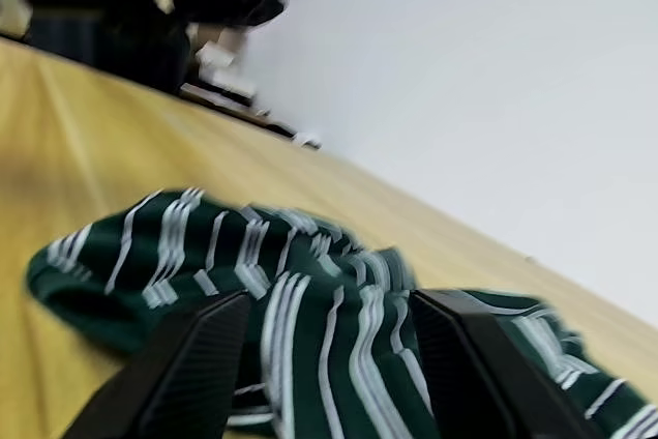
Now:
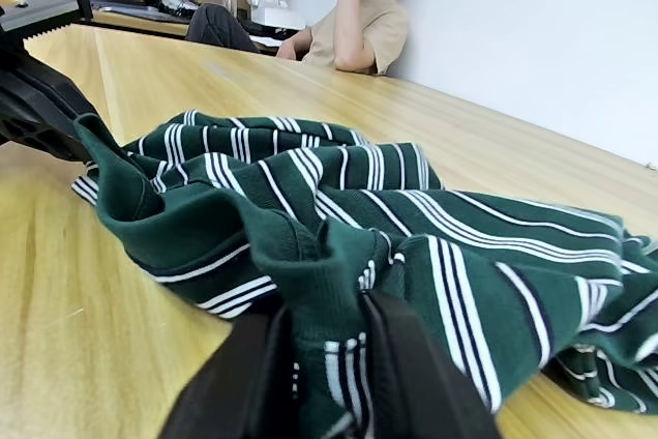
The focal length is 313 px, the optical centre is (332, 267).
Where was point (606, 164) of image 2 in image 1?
[501, 255]
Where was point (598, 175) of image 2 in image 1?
[498, 265]
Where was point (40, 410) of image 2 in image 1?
out of view
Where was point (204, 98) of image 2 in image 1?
[169, 153]
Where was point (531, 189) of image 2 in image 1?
[457, 275]
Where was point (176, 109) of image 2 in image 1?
[144, 161]
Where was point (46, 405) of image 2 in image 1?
out of view
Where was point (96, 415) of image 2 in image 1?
out of view
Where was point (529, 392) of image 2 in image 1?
out of view
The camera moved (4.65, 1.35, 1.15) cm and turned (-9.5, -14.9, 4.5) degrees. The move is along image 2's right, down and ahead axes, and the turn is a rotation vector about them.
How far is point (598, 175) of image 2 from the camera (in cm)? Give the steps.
Same point in image 1: (498, 265)
Lens distortion: small
Without the rotation = (498, 265) rotated by (9.5, 14.9, -4.5) degrees = (624, 187)
Disparity in x = 624 - 598 = 26 px
Pixels from centre = 624 - 332 = 292 px
Depth = (focal length * move right - pixels from centre * move ahead) / disparity = (313 * 4.65 - 292 * 1.15) / 26 = (1455.45 - 335.8) / 26 = 1119.65 / 26 = 43.1 cm
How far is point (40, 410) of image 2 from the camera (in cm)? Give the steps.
Same point in image 1: out of view, so can't triangulate
Depth: about 8.3 cm
